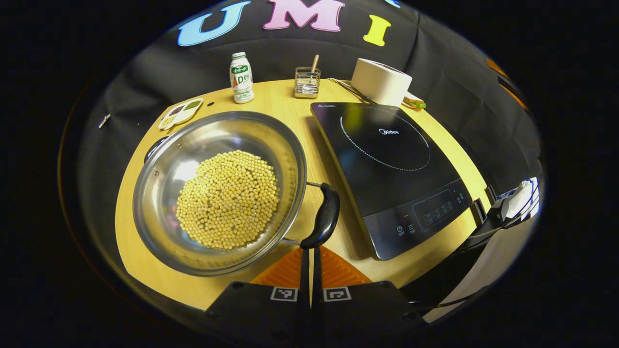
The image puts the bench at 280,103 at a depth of 40.4 cm.
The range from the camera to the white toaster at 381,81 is 35.2 cm.
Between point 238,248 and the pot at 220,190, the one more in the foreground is point 238,248.
